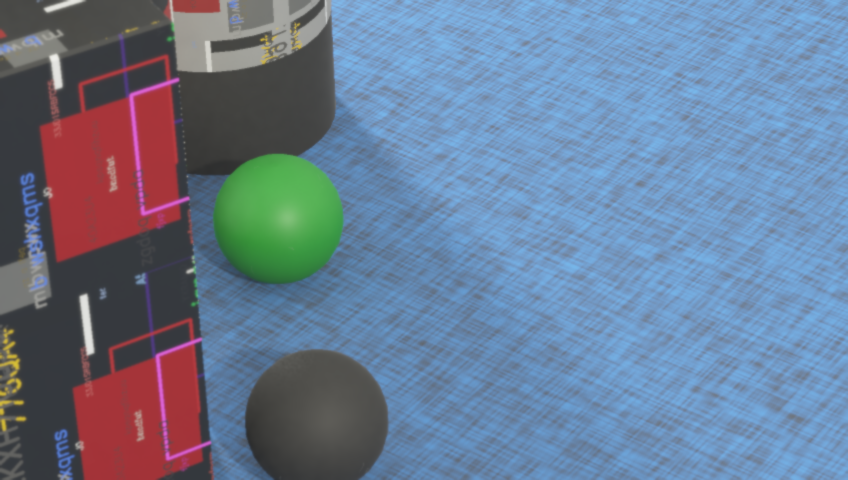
[request] camera to the ball at (x=278, y=219) distance pls
Report lengths in cm. Just the number.
[reply] 79.7
[request] From this vantage point, how far off is point (x=333, y=457)? Report lengths in cm. Just the number.
[reply] 72.2
[request] Give an estimate of the distance between point (x=546, y=381) and the ball at (x=278, y=219). Report lengths in cm. Just the number.
[reply] 9.4
[request] Work out how far point (x=204, y=333) is from the camera's viewpoint. Report lengths in cm. Just the number.
[reply] 80.4
[request] How far away does point (x=257, y=345) sit from the point where this was shot? Report lengths in cm. Just the number.
[reply] 79.9
[request] Who is nearer to the camera, point (x=132, y=270) or point (x=309, y=443)?
[reply] point (x=132, y=270)
[request] What's the camera depth reading for point (x=371, y=273)? Report lengths in cm. Just the number.
[reply] 82.7
[request] Camera distance of point (x=546, y=381)? Report lengths in cm. Just the number.
[reply] 78.2
